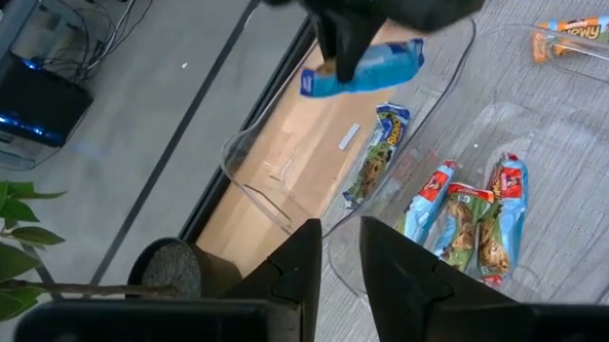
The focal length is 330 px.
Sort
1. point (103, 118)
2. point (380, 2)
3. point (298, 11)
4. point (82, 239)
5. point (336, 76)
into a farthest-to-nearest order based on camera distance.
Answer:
1. point (103, 118)
2. point (82, 239)
3. point (298, 11)
4. point (336, 76)
5. point (380, 2)

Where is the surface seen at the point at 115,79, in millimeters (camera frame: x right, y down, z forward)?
(-1359, -658, 2369)

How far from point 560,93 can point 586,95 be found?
0.82 inches

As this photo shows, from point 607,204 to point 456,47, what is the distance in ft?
0.738

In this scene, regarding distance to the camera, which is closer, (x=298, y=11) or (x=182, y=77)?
(x=298, y=11)

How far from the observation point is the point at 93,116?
2.352 m

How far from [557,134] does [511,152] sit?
42 millimetres

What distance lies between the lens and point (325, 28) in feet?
0.850

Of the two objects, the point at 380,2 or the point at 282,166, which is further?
the point at 282,166

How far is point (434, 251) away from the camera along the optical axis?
1.077 ft

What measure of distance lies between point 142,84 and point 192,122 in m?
0.645

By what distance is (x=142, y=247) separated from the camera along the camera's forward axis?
1.730m

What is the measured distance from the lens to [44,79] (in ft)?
7.165

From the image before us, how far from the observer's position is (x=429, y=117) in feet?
1.268

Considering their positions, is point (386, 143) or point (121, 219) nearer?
point (386, 143)

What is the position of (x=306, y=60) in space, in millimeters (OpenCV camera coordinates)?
(3, -165, 498)

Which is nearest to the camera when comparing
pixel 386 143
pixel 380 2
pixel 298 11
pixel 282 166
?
pixel 380 2

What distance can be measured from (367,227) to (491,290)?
0.039m

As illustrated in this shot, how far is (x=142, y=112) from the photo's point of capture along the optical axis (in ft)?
6.885

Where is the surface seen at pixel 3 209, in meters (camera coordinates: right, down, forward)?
(-0.155, 0.020, 0.167)

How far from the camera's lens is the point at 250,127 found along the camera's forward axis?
492 millimetres

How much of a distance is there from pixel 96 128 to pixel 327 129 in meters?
2.374

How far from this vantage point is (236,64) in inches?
71.94
